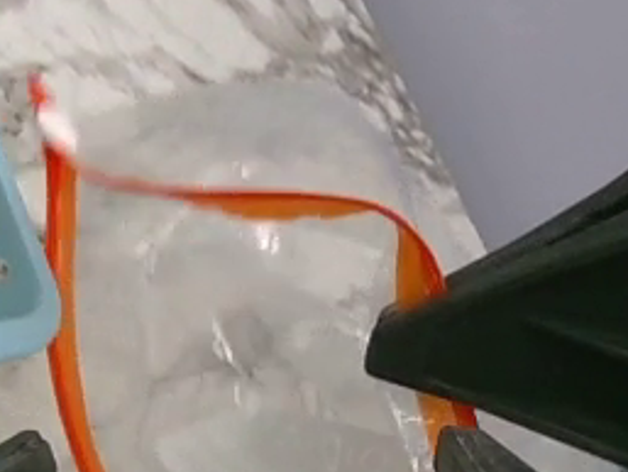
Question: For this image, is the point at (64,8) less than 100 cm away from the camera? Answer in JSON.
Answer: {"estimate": true}

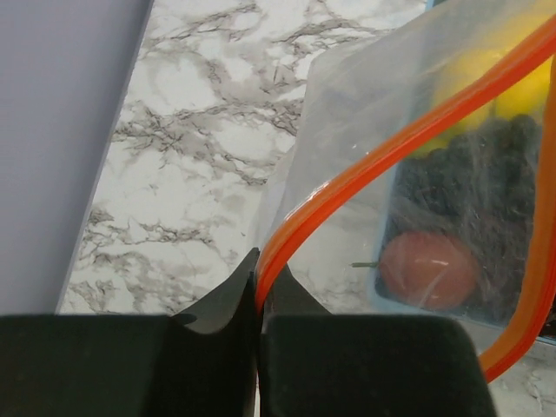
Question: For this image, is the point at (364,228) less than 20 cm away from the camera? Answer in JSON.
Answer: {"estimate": false}

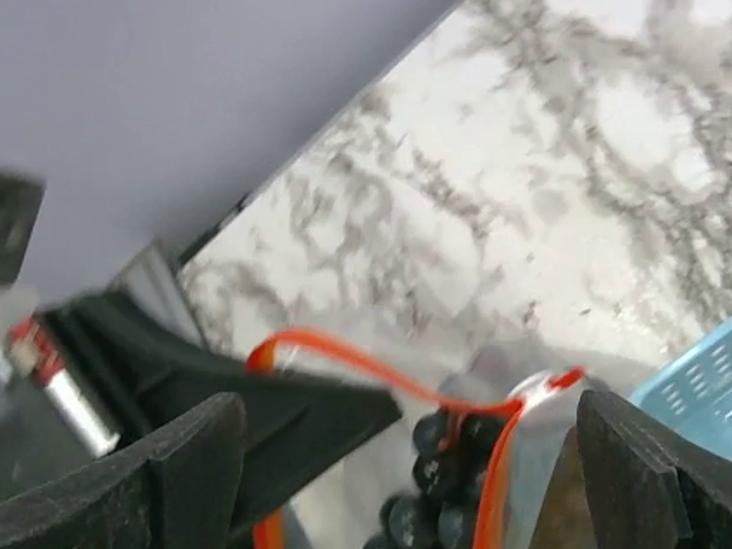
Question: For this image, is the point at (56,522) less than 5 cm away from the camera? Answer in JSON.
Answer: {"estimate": false}

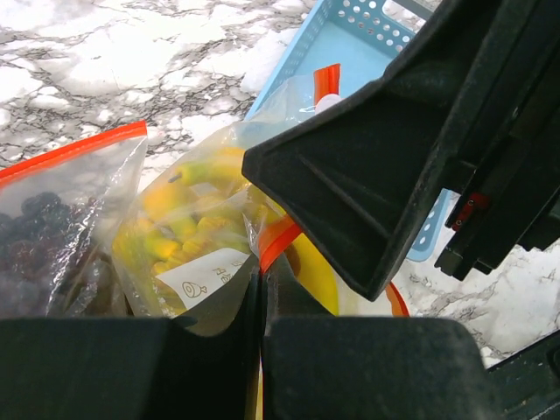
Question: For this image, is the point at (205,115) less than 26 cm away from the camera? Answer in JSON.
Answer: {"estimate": false}

